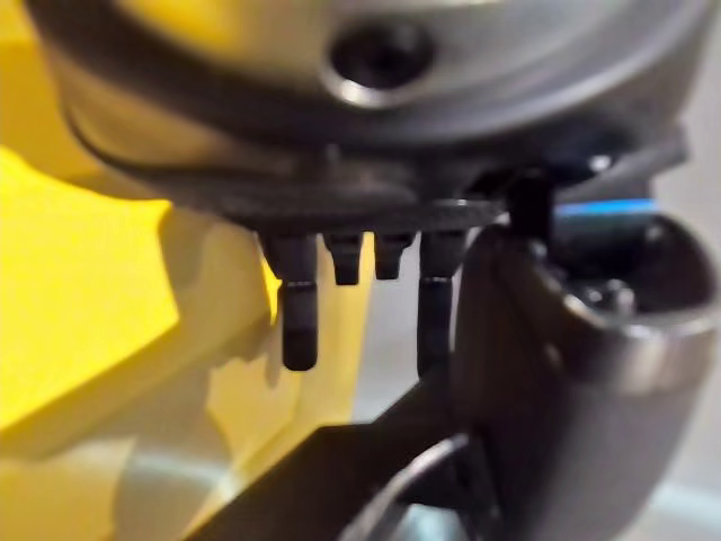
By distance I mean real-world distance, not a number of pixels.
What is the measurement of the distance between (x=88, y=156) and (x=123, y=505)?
8.4cm

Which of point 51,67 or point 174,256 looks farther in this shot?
point 174,256

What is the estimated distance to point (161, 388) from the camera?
0.092m

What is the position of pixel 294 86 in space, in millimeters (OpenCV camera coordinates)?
(-10, -26, 43)

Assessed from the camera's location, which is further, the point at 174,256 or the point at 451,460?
the point at 174,256

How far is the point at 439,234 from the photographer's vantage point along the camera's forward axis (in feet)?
0.396

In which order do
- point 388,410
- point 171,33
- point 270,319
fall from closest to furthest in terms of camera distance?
point 171,33 < point 388,410 < point 270,319

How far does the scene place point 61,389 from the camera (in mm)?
67

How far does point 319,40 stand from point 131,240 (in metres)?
0.065

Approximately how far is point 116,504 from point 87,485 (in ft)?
0.039

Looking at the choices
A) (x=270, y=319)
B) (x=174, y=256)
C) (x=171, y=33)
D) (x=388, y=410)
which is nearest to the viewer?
(x=171, y=33)

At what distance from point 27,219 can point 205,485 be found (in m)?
0.098

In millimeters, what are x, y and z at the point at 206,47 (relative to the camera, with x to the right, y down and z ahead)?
(-20, -29, 40)

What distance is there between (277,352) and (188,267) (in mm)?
63

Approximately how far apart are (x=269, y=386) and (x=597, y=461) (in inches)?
5.00

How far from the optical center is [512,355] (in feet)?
0.164

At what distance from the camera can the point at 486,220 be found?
0.229 ft

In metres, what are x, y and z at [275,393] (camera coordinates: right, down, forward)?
(-0.046, 0.048, 0.150)

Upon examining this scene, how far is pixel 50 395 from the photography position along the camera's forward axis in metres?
0.065

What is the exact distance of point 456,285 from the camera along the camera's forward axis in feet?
0.471

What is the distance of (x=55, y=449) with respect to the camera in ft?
0.222

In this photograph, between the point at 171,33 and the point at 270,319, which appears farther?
the point at 270,319

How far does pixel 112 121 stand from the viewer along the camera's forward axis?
48 millimetres
